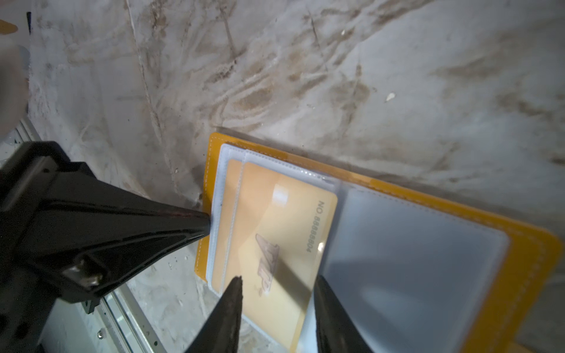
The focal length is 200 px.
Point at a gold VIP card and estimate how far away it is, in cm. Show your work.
Position in the image: (273, 244)
Endpoints: (245, 315), (284, 175)
Span in the image = √((284 - 245)² + (315 - 175)²) = 145 px
Physical span ≈ 8.5 cm
Distance = focal length · physical span / span in the image = 200 · 8.5 / 145 = 11.7 cm
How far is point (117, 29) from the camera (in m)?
0.188
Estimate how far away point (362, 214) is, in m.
0.089
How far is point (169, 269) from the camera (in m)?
0.176
